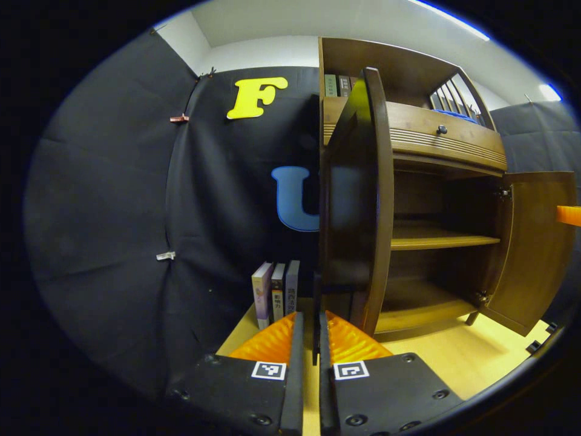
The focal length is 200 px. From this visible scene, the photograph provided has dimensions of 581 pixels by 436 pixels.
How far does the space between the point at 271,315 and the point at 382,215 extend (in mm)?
647

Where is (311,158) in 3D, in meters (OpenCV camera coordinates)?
(0.086, -0.291, 0.801)

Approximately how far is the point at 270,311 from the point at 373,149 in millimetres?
660

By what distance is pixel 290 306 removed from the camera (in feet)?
1.906

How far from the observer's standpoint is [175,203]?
2.571ft

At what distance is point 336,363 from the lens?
5.8cm

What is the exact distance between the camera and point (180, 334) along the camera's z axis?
73.0cm

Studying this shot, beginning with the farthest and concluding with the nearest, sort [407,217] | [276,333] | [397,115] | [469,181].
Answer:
[407,217] > [469,181] > [397,115] > [276,333]

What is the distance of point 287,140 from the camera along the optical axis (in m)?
0.805

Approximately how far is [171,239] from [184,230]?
3.19 inches

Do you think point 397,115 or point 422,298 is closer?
point 397,115

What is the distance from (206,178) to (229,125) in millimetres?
312

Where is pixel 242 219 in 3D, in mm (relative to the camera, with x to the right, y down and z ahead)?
(-214, 7, 850)

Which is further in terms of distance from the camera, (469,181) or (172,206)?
(172,206)

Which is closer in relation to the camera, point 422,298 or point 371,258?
point 371,258

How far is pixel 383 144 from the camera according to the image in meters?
0.100

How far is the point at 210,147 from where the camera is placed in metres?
0.812

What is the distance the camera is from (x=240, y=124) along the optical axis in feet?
2.654

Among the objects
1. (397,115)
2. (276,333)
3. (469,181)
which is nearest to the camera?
(276,333)

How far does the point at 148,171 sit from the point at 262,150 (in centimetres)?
52.2

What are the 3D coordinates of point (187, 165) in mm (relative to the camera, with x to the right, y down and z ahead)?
(-498, -282, 802)

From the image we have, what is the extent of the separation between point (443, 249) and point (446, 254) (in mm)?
34

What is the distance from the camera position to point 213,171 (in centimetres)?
82.4
